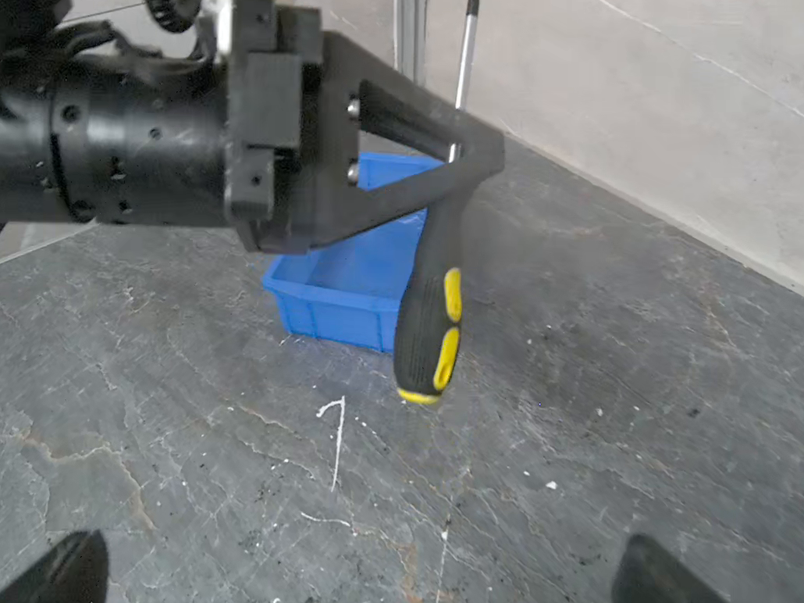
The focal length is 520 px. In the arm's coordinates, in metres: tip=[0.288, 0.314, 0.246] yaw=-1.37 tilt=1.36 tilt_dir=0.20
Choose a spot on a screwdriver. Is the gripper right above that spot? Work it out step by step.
Screwdriver: pixel (426, 342)
Where the gripper would land: below the image
Offset right in the image ≈ 0.024 m
Offset up in the image ≈ 0.090 m
Image right, in the arm's axes = (cos(yaw), sin(yaw)) = (cos(-1.37), sin(-1.37)) = (0.199, -0.980)
Image up, in the arm's axes = (-sin(yaw), cos(yaw)) = (0.980, 0.199)
Move = offset right × image right + offset up × image up = 0.024 × (0.199, -0.980) + 0.090 × (0.980, 0.199) = (0.093, -0.006) m
Target = tip + move = (0.288, 0.314) + (0.093, -0.006) = (0.381, 0.308) m
Length of the move = √(0.093² + (-0.006)²) = 0.093 m
Lined up (within 0.02 m)? 0.093 ≥ 0.02, so no
